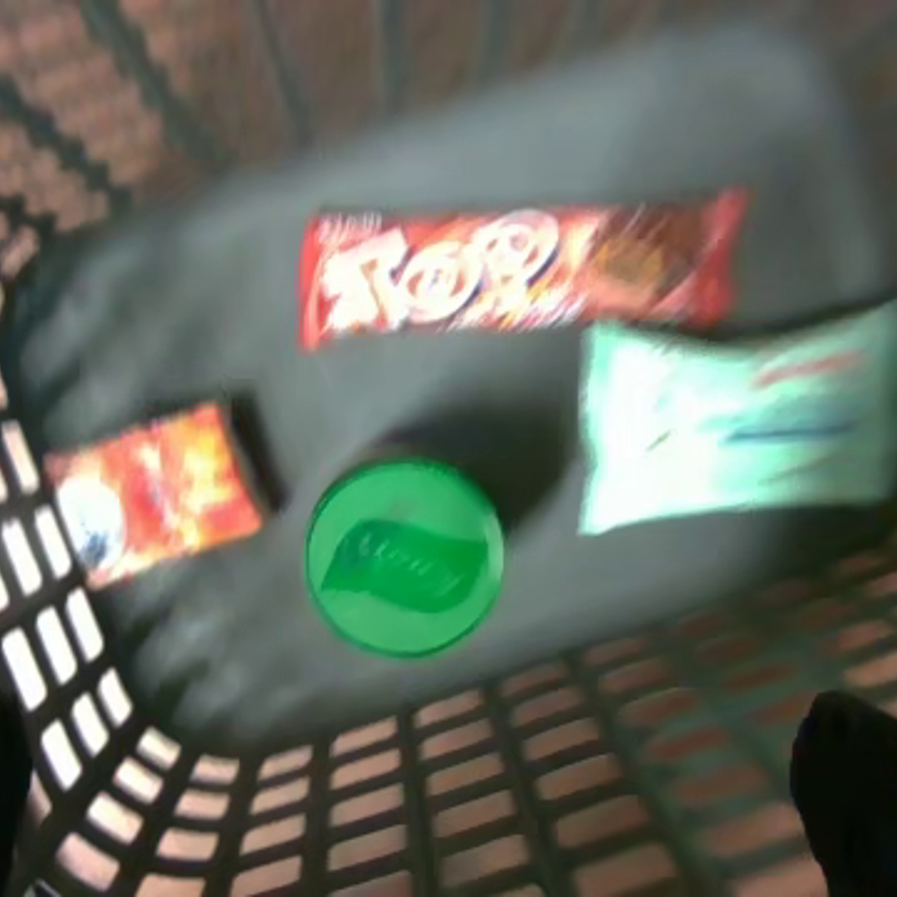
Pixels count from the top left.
How deep is the pale green packet located at [761, 422] relative to the fingertips, in the gripper's pointing direction (cm)? Just the number. 22.3
How far ahead of the fingertips, in the direction they point, is the red snack packet located at [529, 270] (cm)? Just the number. 24.8
Say whether the arm needs to shift left or right to align with the red snack packet located at [529, 270]. right
